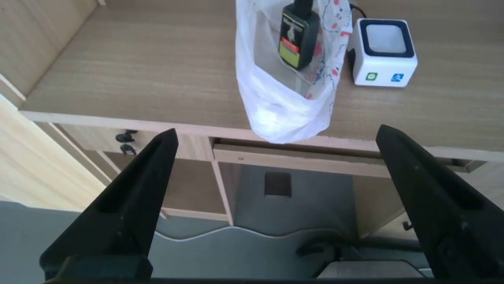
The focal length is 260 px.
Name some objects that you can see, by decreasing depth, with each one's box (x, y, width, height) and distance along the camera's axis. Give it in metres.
white scanner box: [347, 19, 70, 68], 0.435 m
black bottle: [279, 0, 41, 70], 0.421 m
white plastic bag: [235, 0, 117, 144], 0.328 m

